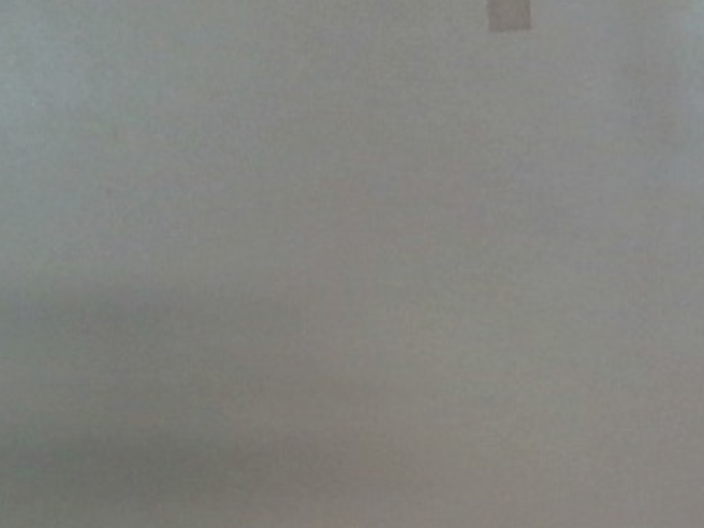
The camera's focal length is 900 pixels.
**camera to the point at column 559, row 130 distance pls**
51.3 centimetres

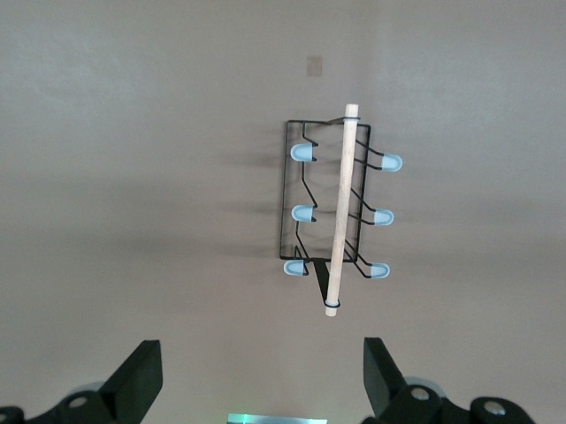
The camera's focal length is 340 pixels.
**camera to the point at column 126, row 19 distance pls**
49.8 centimetres

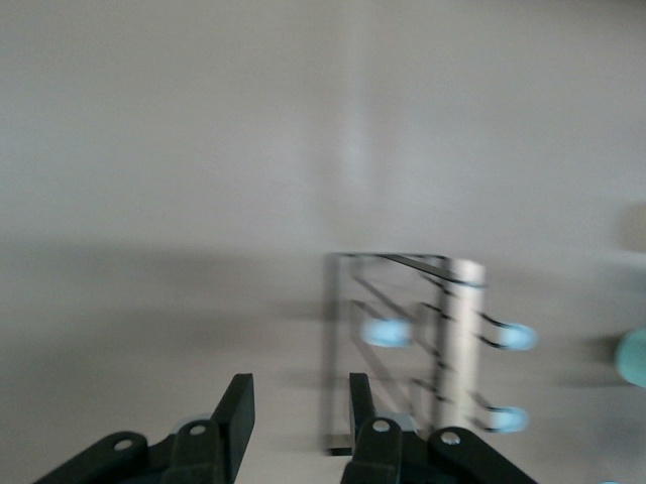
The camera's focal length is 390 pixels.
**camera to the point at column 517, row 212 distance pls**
45.4 centimetres

